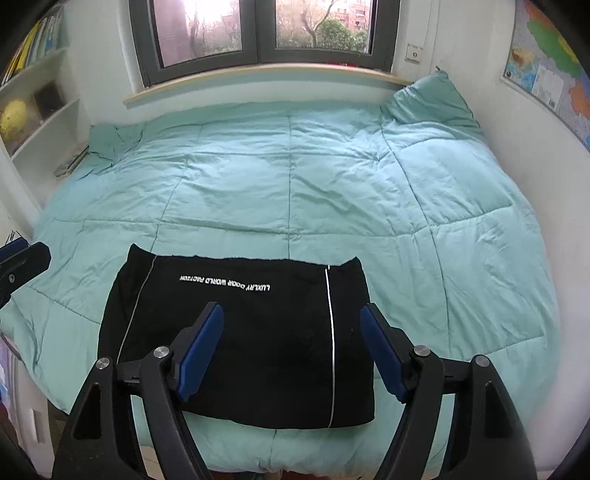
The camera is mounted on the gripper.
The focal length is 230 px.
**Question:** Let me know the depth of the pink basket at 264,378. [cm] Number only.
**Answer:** Not visible

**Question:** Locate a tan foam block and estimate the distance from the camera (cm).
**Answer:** Tan foam block not visible

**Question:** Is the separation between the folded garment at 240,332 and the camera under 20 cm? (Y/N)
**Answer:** N

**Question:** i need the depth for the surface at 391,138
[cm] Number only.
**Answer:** 70.6

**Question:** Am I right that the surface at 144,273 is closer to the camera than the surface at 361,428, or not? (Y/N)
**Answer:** N

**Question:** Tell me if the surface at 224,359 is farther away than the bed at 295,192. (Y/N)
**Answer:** N

